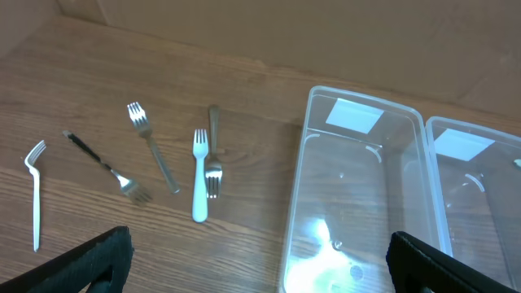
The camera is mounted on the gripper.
Question: How far in front of the end effector tip, along its axis, is the white plastic fork at 199,206? Report lengths in metres.
Answer: 0.242 m

Question: Left or right of the claw is the white plastic fork at 199,206?
Answer: left

Question: L/R offset to the metal fork at 136,112 from the tips? Report lengths in metres.
Answer: 0.219 m left

